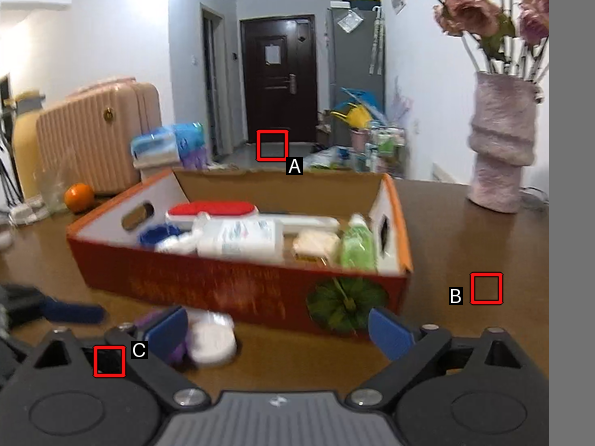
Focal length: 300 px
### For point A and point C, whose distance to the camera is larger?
Point A

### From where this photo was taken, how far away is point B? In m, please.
0.25 m

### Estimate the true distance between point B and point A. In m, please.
4.74 m

